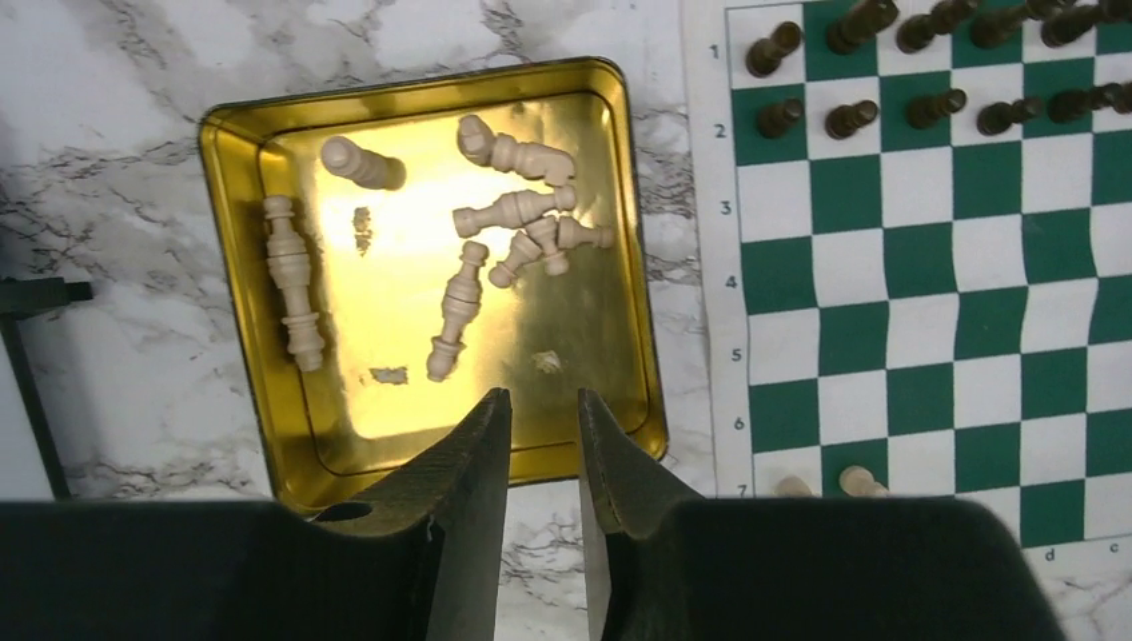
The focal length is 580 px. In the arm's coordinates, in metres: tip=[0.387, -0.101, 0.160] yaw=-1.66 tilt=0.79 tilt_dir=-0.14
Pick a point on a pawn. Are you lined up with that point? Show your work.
Pawn: pixel (851, 116)
Where the gripper would land if lowered straight down: (539, 342)
Offset right in the image: about 0.143 m
Offset up in the image: about 0.106 m
Image right, in the arm's axes = (cos(yaw), sin(yaw)) = (cos(-1.66), sin(-1.66)) = (-0.089, -0.996)
Image up, in the arm's axes = (-sin(yaw), cos(yaw)) = (0.996, -0.089)
Move = offset right * image right + offset up * image up = 0.143 * (-0.089, -0.996) + 0.106 * (0.996, -0.089) = (0.093, -0.152) m
Target = tip + move = (0.387, -0.101) + (0.093, -0.152) = (0.480, -0.253) m
Distance to move = sqrt(0.093^2 + (-0.152)^2) = 0.178 m
Lined up (within 0.02 m)? 0.178 >= 0.02, so no
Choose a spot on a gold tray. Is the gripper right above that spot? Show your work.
Gold tray: pixel (347, 426)
Where the gripper would land if lowered straight down: (539, 342)
Offset right in the image: about -0.096 m
Offset up in the image: about -0.042 m
Image right, in the arm's axes = (cos(yaw), sin(yaw)) = (cos(-1.66), sin(-1.66)) = (-0.089, -0.996)
Image up, in the arm's axes = (-sin(yaw), cos(yaw)) = (0.996, -0.089)
Move = offset right * image right + offset up * image up = -0.096 * (-0.089, -0.996) + (-0.042) * (0.996, -0.089) = (-0.033, 0.099) m
Target = tip + move = (0.387, -0.101) + (-0.033, 0.099) = (0.354, -0.002) m
Distance to move = sqrt((-0.033)^2 + 0.099^2) = 0.104 m
Lined up (within 0.02 m)? 0.104 >= 0.02, so no
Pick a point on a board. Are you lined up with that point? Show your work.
Board: pixel (917, 261)
Where the gripper would land if lowered straight down: (539, 342)
Offset right in the image: about 0.194 m
Offset up in the image: about 0.041 m
Image right, in the arm's axes = (cos(yaw), sin(yaw)) = (cos(-1.66), sin(-1.66)) = (-0.089, -0.996)
Image up, in the arm's axes = (-sin(yaw), cos(yaw)) = (0.996, -0.089)
Move = offset right * image right + offset up * image up = 0.194 * (-0.089, -0.996) + 0.041 * (0.996, -0.089) = (0.024, -0.197) m
Target = tip + move = (0.387, -0.101) + (0.024, -0.197) = (0.411, -0.298) m
Distance to move = sqrt(0.024^2 + (-0.197)^2) = 0.198 m
Lined up (within 0.02 m)? 0.198 >= 0.02, so no
